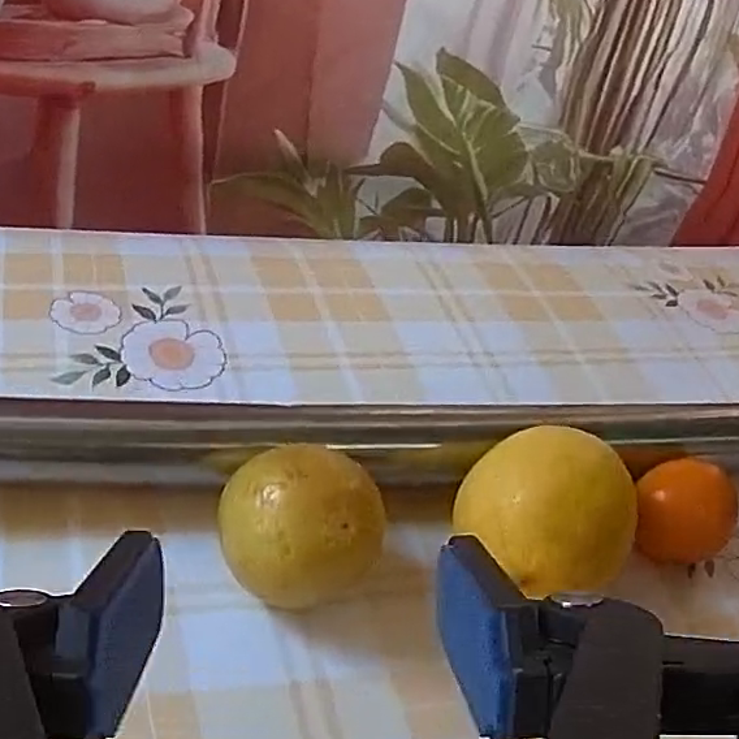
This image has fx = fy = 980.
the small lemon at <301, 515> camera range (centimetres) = 25.1
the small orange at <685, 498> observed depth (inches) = 11.8
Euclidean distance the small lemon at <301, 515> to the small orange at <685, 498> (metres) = 0.136
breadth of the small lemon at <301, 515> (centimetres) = 4.4
